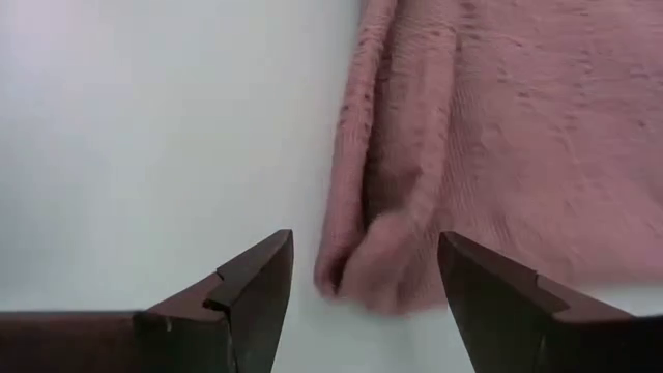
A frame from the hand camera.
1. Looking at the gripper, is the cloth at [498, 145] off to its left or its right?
Right, as far as I can tell.
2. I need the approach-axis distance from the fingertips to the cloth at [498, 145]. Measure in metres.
0.073 m in the pointing direction.
